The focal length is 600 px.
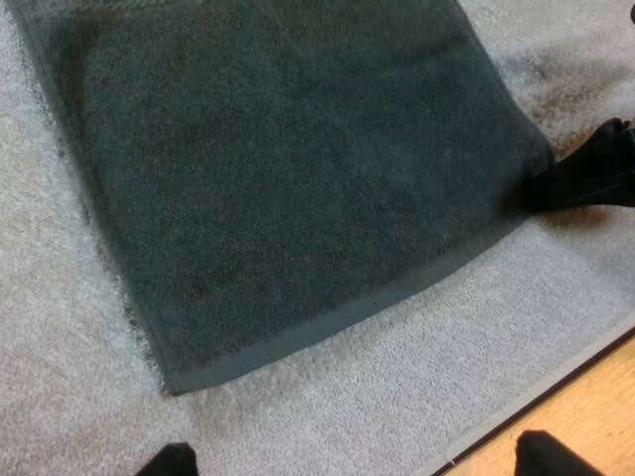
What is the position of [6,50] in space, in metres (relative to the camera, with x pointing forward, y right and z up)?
(0.304, -0.162, 0.100)

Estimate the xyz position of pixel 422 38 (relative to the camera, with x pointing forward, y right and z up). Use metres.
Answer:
(0.393, 0.060, 0.136)

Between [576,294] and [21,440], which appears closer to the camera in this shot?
[21,440]

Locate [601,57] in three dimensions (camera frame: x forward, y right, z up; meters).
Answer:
(0.446, 0.199, 0.140)

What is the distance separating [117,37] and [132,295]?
139mm

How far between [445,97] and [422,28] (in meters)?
0.05

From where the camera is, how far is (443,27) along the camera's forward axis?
1.317 ft

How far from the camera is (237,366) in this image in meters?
0.30

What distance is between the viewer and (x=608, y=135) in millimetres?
338

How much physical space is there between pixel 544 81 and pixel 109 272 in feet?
1.02

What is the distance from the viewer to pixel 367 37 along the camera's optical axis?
14.88 inches

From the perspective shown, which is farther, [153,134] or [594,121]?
[594,121]

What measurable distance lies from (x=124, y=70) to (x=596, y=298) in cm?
31.2

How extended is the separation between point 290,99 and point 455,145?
0.11 meters

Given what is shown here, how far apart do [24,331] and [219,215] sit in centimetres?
10.5

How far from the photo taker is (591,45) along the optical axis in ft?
1.46

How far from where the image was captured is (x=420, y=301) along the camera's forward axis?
344 mm

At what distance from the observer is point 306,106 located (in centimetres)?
35.0

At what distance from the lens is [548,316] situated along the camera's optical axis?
1.217 feet

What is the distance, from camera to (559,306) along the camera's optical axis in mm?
376
